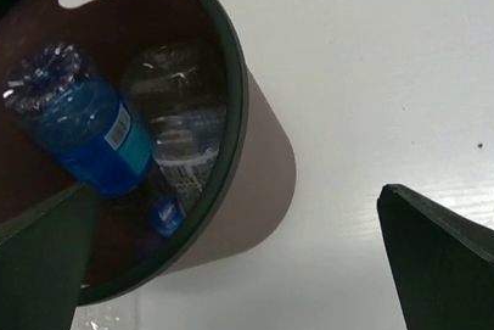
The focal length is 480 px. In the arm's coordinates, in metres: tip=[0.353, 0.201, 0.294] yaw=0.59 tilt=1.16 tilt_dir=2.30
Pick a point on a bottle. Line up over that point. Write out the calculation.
Bottle: at (59, 98)
Going straight down, the gripper lands at: (343, 242)
Gap right in the image ≈ -0.146 m
Gap up in the image ≈ 0.081 m
Image right, in the arm's axes = (cos(yaw), sin(yaw)) = (cos(0.59), sin(0.59)) = (0.831, 0.556)
Image up, in the arm's axes = (-sin(yaw), cos(yaw)) = (-0.556, 0.831)
Move = gap right × image right + gap up × image up = -0.146 × (0.831, 0.556) + 0.081 × (-0.556, 0.831) = (-0.166, -0.014) m
Target = tip + move = (0.353, 0.201) + (-0.166, -0.014) = (0.187, 0.187) m
Length of the move = √((-0.166)² + (-0.014)²) = 0.167 m
Lined up before the move (within 0.02 m)? 0.167 ≥ 0.02, so no
